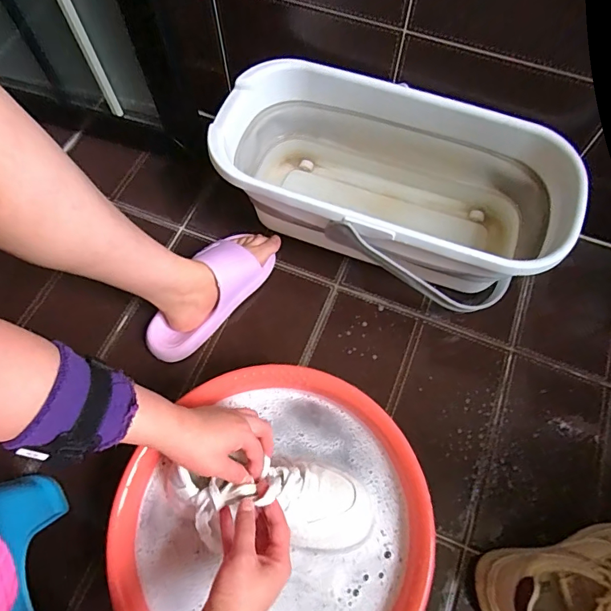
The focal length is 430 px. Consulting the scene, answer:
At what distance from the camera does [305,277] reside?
751 mm

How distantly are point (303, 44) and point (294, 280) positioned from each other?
40.9 centimetres

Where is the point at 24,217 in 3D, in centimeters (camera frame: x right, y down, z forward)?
(-27.4, -8.6, 42.2)

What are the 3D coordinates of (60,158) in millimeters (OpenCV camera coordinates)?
(-252, -151, 445)

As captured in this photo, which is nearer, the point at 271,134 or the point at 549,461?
the point at 549,461

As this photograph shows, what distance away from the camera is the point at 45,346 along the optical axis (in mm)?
329

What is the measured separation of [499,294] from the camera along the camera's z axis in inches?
27.00

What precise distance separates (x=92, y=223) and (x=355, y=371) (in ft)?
1.395

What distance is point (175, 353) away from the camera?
2.231 ft

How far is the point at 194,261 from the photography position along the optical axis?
0.661 meters

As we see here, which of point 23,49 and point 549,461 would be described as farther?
point 23,49

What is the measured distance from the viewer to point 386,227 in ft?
1.843

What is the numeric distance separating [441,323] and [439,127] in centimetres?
31.2

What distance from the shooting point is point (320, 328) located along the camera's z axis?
71.7 centimetres

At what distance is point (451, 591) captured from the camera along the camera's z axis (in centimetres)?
57.4

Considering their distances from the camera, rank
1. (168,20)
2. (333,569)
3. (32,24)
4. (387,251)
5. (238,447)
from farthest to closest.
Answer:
(32,24)
(168,20)
(387,251)
(333,569)
(238,447)

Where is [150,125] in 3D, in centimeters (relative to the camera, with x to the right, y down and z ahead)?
(-31.5, -36.5, 88.0)

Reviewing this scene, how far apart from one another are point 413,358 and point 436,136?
357 mm

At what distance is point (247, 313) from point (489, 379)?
1.321 ft

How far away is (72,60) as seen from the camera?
39.72 inches

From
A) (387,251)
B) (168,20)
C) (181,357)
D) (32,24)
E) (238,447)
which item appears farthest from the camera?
(32,24)

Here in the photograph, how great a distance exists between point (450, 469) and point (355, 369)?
199mm

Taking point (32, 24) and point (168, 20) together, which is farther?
point (32, 24)
